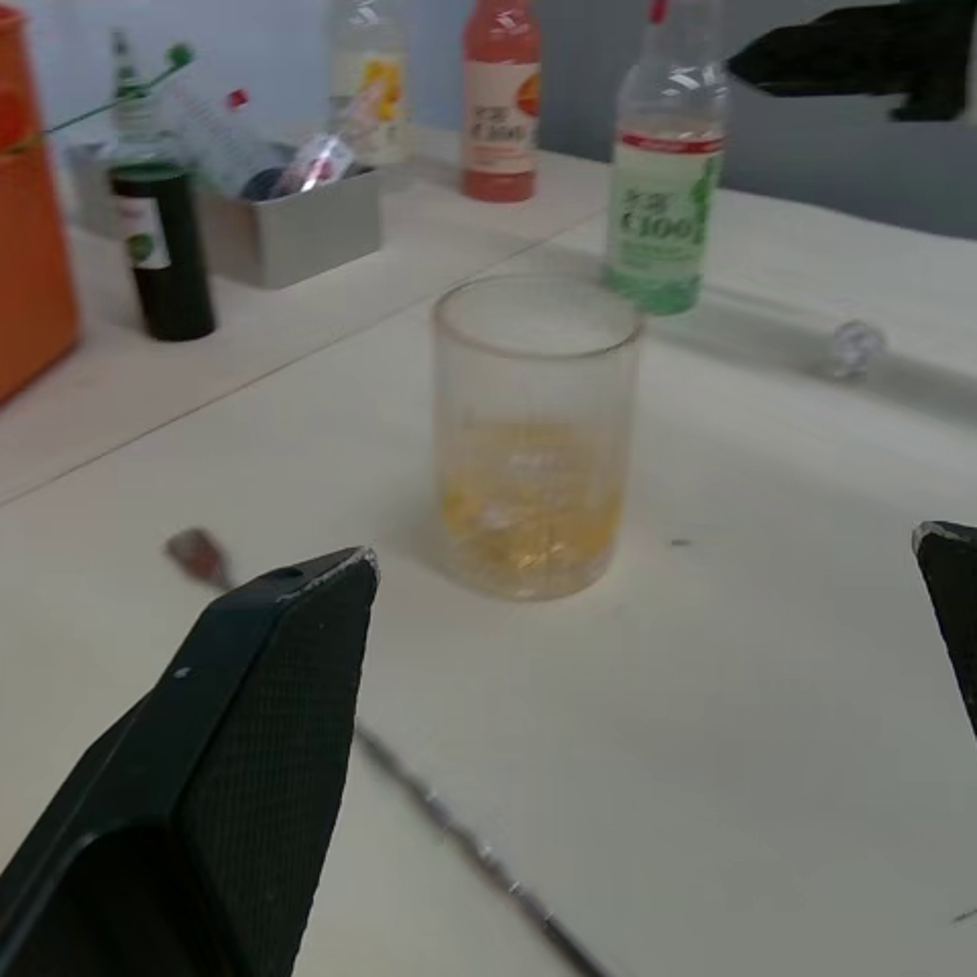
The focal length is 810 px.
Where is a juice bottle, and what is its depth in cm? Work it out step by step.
Location: (503, 45)
Edge pixels: (467, 99), (539, 101)
Size in the image = √((539 - 467)² + (101 - 99)²) = 72 px
Actual size ≈ 5.6 cm
Distance from the camera = focal length × actual size / size in the image = 810 × 5.6 / 72 = 63.0 cm
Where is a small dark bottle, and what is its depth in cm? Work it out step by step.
Location: (155, 198)
Edge pixels: (147, 163), (182, 341)
Size in the image = √((182 - 147)² + (341 - 163)²) = 181 px
Actual size ≈ 8.6 cm
Distance from the camera = focal length × actual size / size in the image = 810 × 8.6 / 181 = 38.5 cm
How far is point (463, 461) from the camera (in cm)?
25.6
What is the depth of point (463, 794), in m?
0.21
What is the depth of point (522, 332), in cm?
28.1
